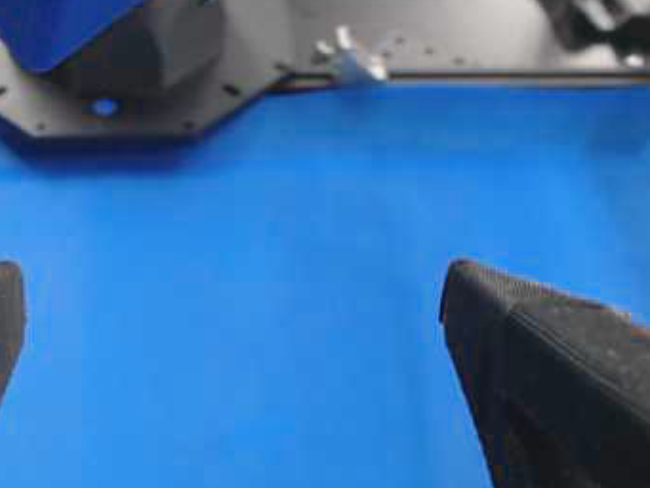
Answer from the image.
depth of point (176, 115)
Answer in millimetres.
It's roughly 629 millimeters from the lens.
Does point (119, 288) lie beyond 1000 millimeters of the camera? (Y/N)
N
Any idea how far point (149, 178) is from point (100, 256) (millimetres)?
The distance is about 60 millimeters.
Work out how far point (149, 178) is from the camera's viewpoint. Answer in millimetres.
About 627 millimeters from the camera.
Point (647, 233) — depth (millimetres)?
Maybe 639 millimeters.
